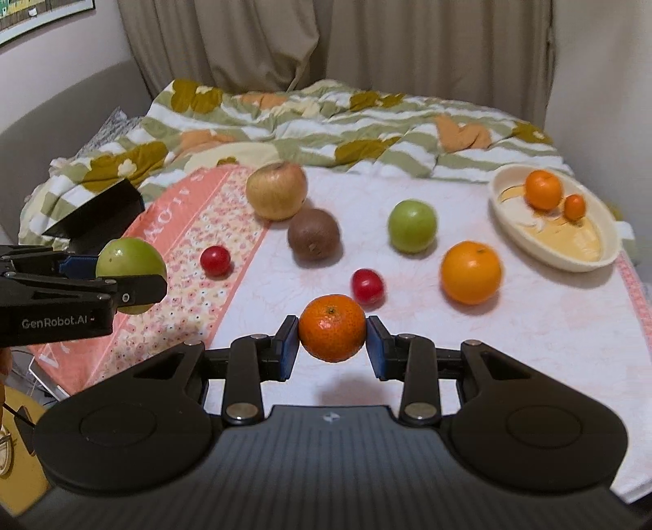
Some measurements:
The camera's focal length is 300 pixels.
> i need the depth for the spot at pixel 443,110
42.2 inches
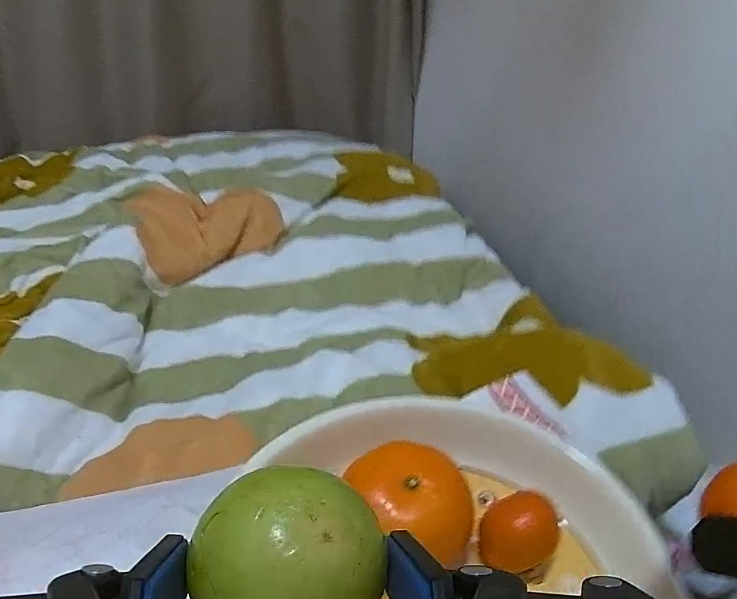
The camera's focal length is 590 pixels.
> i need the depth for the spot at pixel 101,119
46.4 inches
